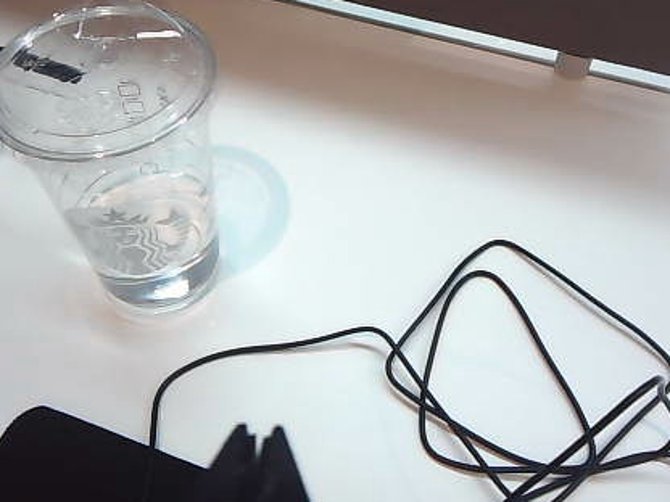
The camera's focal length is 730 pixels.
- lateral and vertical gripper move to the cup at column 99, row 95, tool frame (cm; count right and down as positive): [-9.0, 4.7]
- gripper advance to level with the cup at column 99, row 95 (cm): 20.6
